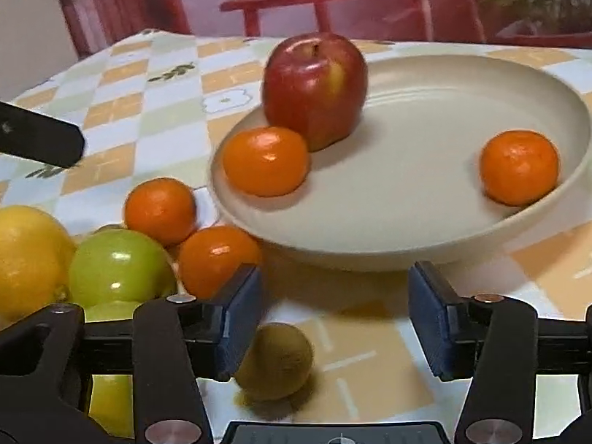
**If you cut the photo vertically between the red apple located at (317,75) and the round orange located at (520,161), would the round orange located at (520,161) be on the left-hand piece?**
no

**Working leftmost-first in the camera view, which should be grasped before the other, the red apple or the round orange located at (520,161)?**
the red apple

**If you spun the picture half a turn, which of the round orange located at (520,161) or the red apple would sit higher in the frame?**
the round orange

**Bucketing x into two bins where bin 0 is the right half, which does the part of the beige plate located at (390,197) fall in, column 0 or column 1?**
column 0

